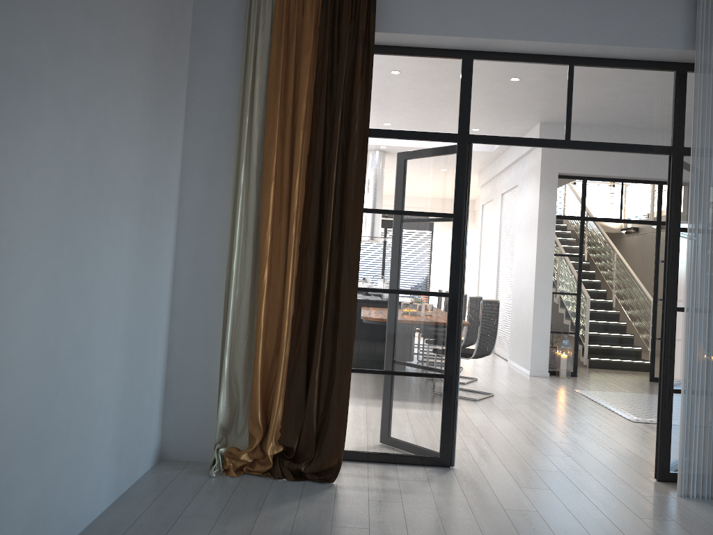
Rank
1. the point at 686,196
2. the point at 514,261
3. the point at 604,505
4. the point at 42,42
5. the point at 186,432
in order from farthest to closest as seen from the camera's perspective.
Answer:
the point at 514,261 > the point at 686,196 > the point at 186,432 > the point at 604,505 > the point at 42,42

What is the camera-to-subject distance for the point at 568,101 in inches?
158

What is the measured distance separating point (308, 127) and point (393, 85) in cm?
68

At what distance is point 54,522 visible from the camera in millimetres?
2455

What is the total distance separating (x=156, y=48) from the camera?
3259 mm

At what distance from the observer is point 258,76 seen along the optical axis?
3783 millimetres

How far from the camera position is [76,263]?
2.51 metres

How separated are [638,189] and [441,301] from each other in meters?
5.59

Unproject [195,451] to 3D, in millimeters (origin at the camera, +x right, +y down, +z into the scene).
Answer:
(-980, 1218, 3753)

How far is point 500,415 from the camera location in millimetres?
5586

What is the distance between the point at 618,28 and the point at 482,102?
0.92 meters

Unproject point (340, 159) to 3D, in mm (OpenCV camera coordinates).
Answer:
(-99, -550, 3716)

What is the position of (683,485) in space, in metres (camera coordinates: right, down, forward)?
(1.94, 1.39, 3.66)

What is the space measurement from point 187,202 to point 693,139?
123 inches

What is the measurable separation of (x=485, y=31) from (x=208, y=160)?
189cm

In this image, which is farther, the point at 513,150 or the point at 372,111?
the point at 513,150

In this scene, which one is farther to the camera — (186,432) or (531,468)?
(531,468)

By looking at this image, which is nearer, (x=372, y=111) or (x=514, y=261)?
(x=372, y=111)

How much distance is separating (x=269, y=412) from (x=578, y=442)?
100 inches

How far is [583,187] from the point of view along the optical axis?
8362 millimetres

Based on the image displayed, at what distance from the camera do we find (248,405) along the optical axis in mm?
3709

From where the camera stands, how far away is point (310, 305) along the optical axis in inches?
144

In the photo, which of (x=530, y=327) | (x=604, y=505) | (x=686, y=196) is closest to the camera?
(x=604, y=505)
